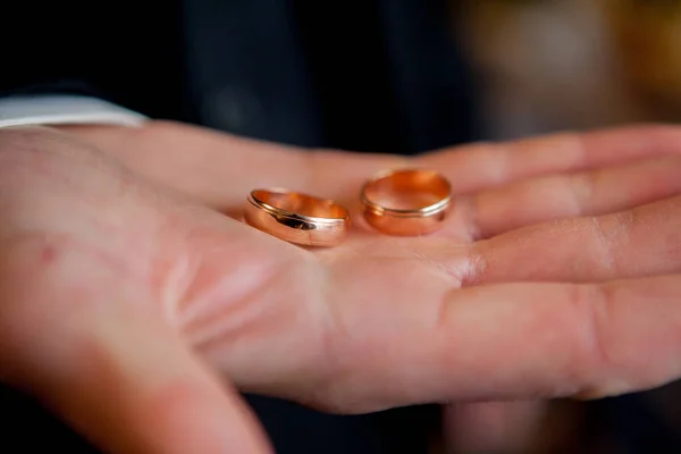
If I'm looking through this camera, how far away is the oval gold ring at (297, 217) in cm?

22.7 cm

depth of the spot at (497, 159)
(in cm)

25.8 cm

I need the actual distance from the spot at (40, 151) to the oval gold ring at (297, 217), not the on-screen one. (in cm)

5.4 cm

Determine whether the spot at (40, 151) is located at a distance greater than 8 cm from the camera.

yes

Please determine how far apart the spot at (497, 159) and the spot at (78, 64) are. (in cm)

10.8 cm

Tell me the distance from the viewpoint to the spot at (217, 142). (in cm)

26.3 cm

